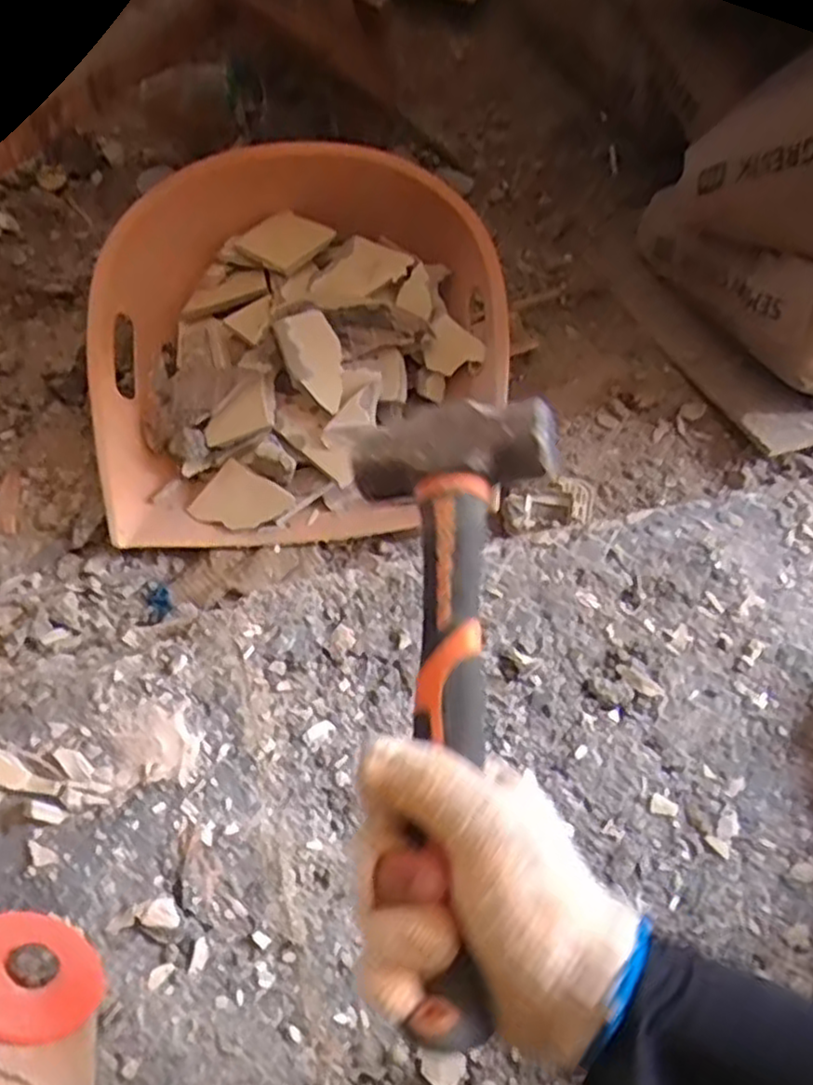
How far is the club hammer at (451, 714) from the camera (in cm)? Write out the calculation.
Edge pixels: (451, 401), (451, 1051)
True size across the line of sight ~ 29.2 cm
Size in the image = 1051 - 401 = 650 px
Focal length ~ 750 px
Depth = focal length * true size / size in the image = 750 * 29.2 / 650 = 33.7 cm
